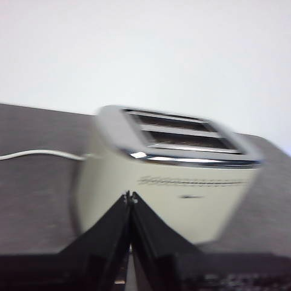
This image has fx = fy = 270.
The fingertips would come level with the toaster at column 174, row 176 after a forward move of 18.6 centimeters.
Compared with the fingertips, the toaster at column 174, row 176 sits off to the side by 5.4 centimeters to the right.
